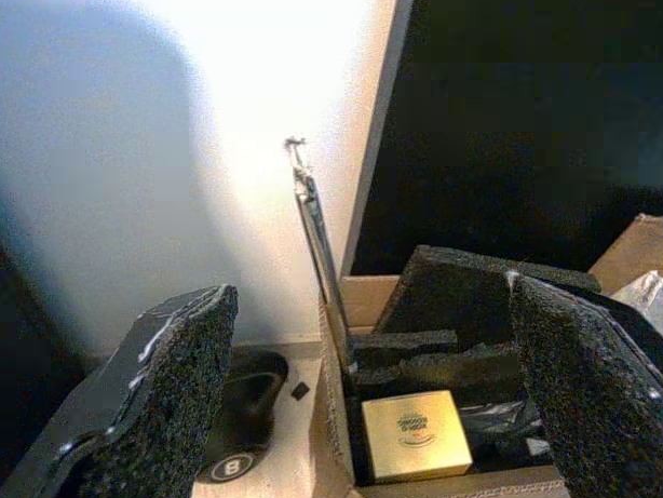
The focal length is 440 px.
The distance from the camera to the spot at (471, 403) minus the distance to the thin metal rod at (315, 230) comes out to one hundred ten millimetres.
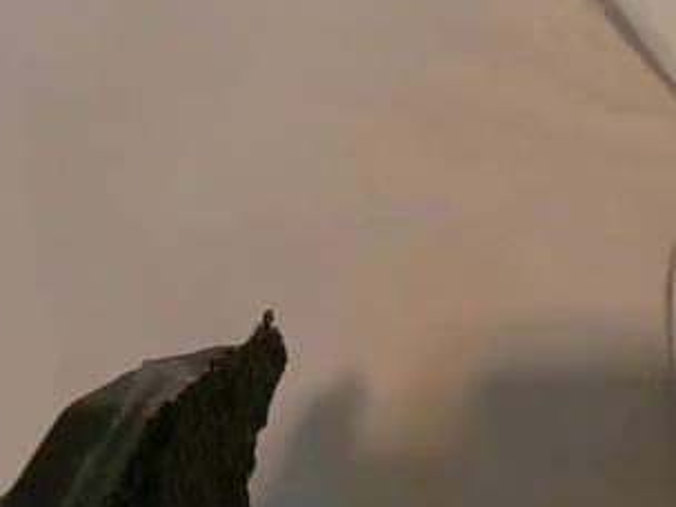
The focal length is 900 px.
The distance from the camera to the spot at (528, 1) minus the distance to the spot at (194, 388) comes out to seventy-nine millimetres.
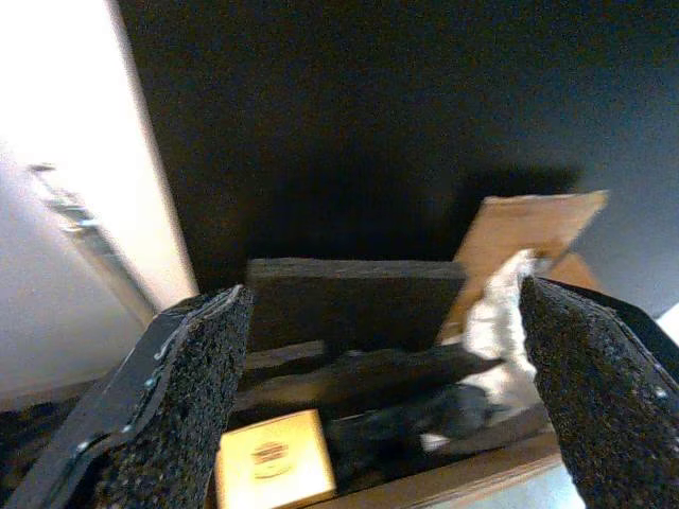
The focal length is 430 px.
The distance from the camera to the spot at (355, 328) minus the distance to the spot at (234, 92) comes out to one hundred ninety-four millimetres.
